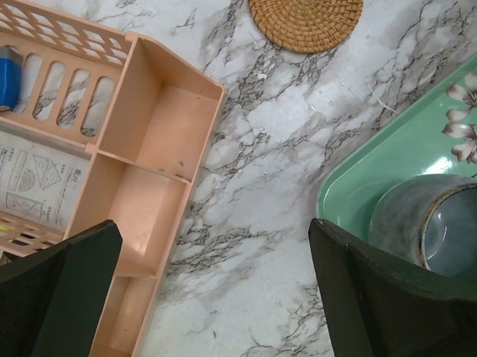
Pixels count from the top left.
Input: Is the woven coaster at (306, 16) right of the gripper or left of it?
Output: Right
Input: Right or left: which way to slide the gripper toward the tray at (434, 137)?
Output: Right
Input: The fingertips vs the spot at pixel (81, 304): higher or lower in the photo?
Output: Higher
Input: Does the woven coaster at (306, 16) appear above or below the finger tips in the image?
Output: Above
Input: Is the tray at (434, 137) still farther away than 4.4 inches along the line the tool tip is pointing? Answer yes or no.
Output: Yes
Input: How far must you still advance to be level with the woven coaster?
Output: 9.3 inches
